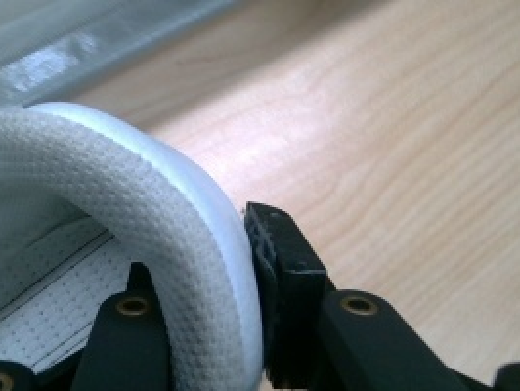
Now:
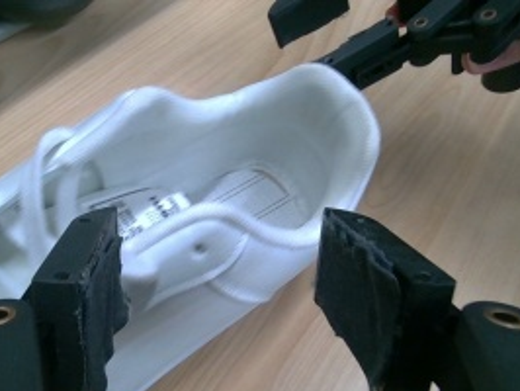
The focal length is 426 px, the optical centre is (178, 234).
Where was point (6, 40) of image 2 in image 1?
out of view
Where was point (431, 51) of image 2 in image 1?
moved
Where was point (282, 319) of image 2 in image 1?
out of view
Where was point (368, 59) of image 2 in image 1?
moved
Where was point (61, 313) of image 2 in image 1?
on the gripper
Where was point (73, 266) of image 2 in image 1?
on the gripper
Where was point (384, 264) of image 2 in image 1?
on the gripper
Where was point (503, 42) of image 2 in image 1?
moved
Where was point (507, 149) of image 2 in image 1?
out of view
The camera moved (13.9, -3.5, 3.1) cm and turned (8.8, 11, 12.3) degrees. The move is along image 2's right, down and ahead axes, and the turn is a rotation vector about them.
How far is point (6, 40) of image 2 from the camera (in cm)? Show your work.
In image 1: out of view, so can't triangulate
Depth: about 26.6 cm
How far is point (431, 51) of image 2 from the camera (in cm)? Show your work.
In image 1: it moved, so can't triangulate
Depth: about 17.8 cm
